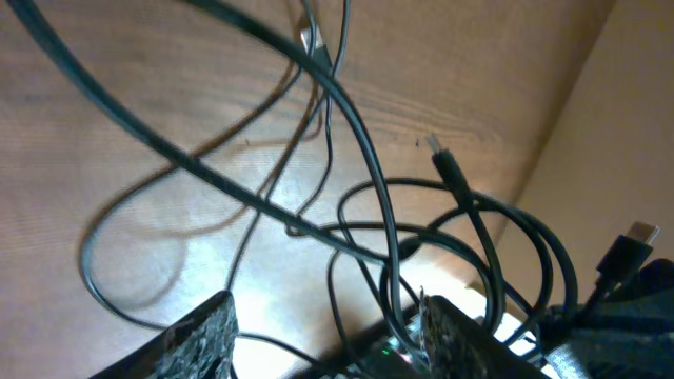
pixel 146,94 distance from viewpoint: 17.2cm
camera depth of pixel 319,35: 23.0cm
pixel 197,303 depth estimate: 25.7cm
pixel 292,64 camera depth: 22.5cm
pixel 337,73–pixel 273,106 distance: 6.0cm
